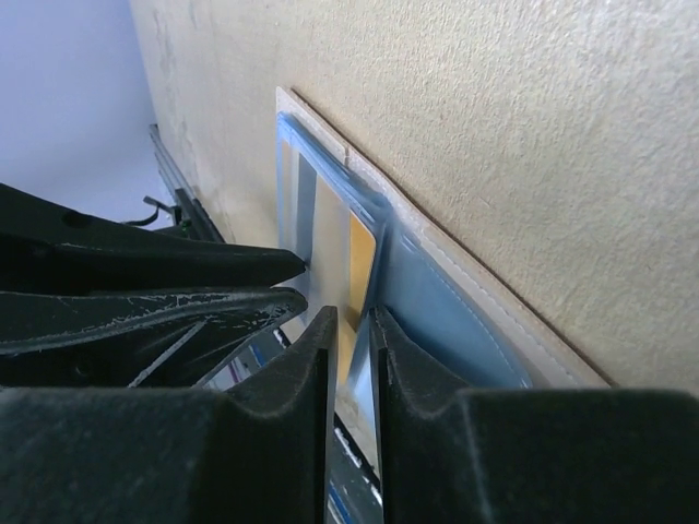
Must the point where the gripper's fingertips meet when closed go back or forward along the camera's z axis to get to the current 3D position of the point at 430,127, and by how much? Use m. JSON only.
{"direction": "back", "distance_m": 0.044}

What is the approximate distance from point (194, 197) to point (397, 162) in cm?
39.4

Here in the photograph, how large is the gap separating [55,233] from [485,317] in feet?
0.464

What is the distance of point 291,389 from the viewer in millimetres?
76

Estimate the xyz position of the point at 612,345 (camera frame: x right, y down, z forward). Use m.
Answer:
(0.047, 0.014, 0.078)

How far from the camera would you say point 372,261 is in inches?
5.50

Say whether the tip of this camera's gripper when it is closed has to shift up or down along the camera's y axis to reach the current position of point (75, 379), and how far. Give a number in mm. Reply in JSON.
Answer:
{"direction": "down", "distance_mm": 22}

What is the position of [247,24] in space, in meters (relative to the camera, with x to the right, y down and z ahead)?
(-0.050, -0.112, 0.195)

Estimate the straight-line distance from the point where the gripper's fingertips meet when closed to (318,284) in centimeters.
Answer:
4.2

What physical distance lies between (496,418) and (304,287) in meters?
0.174

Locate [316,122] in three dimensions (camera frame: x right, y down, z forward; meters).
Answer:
(-0.015, -0.052, 0.155)

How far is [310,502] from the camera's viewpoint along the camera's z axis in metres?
0.075

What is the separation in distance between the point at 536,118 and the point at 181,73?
352mm

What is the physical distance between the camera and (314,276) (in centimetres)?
19.1

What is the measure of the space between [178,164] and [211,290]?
41.9 centimetres

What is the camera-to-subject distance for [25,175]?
23.16 inches

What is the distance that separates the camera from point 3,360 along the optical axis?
0.130 metres

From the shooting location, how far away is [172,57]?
1.217ft

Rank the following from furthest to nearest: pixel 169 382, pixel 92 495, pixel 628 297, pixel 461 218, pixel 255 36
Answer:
pixel 255 36, pixel 169 382, pixel 461 218, pixel 628 297, pixel 92 495

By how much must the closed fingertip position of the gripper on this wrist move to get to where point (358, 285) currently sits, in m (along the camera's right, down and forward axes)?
(0.002, -0.010, 0.003)

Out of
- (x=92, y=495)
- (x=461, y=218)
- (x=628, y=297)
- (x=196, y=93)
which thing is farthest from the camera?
(x=196, y=93)

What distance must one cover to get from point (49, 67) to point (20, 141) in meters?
0.107

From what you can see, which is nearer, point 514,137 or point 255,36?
point 514,137

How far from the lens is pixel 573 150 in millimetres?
75

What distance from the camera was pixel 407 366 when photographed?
90 mm

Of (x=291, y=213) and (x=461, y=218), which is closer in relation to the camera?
(x=461, y=218)

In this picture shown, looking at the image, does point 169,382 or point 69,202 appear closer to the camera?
point 169,382
